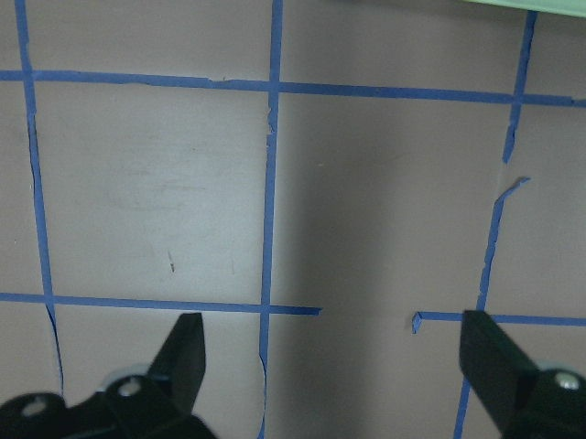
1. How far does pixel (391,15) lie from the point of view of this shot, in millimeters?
Somewhere near 392 millimeters.
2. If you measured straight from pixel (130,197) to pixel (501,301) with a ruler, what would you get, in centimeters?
Around 40.8 centimeters.
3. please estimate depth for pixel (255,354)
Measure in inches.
19.0 inches.
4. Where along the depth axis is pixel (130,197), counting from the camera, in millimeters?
It's 433 millimeters away.
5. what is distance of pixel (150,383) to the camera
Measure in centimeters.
I'd estimate 10.2 centimeters.
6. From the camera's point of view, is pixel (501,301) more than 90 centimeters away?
nope
